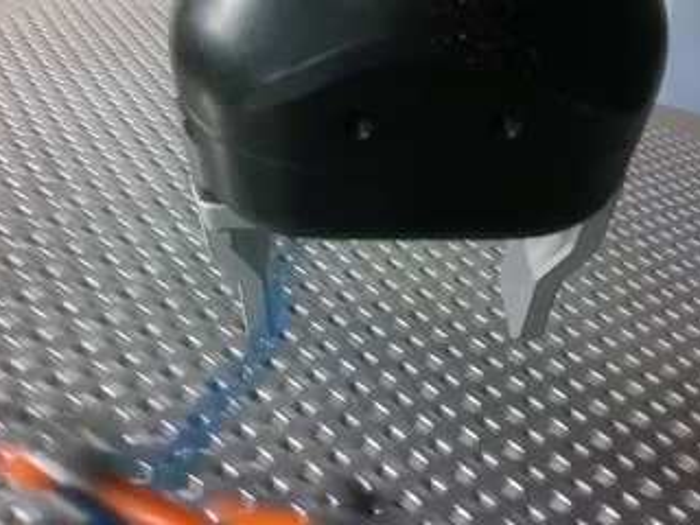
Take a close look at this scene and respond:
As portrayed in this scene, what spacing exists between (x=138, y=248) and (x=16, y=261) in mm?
58

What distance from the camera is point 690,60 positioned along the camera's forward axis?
2.286 feet

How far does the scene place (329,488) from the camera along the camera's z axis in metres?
0.255

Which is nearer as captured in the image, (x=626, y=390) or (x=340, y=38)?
(x=340, y=38)

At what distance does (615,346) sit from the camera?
355 mm

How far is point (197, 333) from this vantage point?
0.308 m

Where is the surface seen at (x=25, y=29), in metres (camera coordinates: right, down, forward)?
(-0.266, -0.190, 0.547)

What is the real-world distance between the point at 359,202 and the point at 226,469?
0.194 m

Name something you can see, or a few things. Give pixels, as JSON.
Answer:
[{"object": "blue cable", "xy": [232, 383]}]

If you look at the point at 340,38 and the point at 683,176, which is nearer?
the point at 340,38

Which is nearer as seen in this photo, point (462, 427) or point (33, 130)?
point (462, 427)

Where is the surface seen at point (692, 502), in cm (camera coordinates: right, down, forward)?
(14.5, 10.2, 28.3)

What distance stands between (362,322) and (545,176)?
9.89 inches

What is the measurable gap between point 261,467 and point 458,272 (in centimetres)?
17.5

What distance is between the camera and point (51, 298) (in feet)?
1.016

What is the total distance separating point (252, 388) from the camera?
28.8cm

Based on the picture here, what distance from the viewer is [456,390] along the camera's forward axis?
309 millimetres

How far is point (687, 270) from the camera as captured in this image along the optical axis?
429mm
